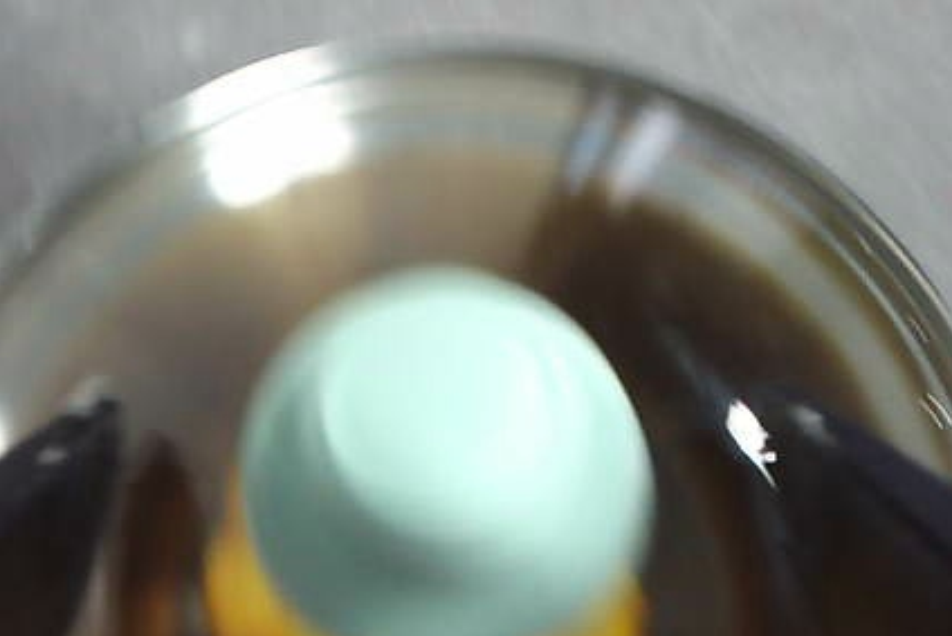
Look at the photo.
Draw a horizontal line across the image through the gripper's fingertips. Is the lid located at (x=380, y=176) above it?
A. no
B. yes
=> B
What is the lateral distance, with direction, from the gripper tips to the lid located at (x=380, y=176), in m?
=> left 0.012m
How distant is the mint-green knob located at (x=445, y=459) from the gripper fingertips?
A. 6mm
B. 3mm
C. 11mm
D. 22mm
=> D
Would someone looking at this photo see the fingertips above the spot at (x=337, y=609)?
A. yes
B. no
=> A
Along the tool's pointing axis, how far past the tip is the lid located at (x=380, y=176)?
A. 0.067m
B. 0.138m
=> A
